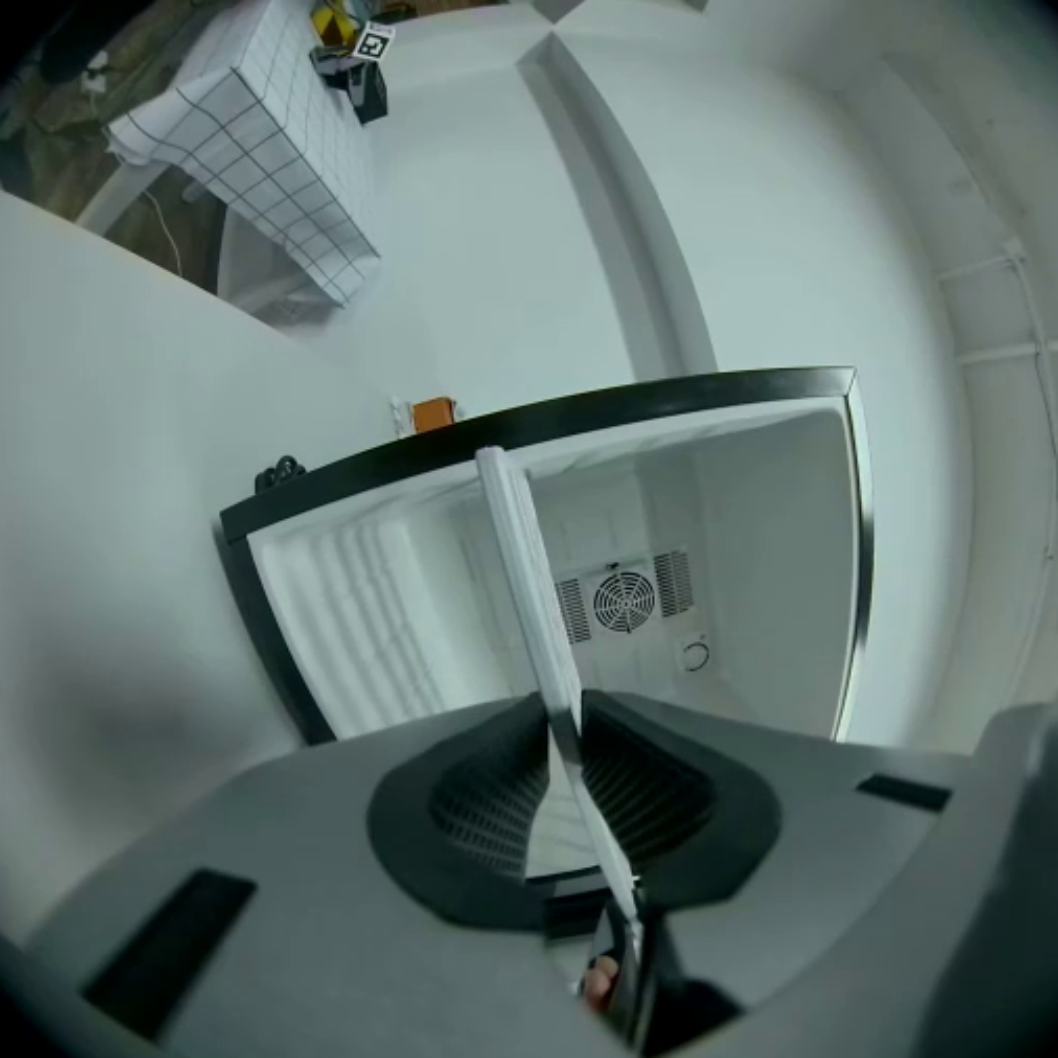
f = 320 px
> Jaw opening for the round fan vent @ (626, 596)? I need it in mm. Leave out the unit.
83
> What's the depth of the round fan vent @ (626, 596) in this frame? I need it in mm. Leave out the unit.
406
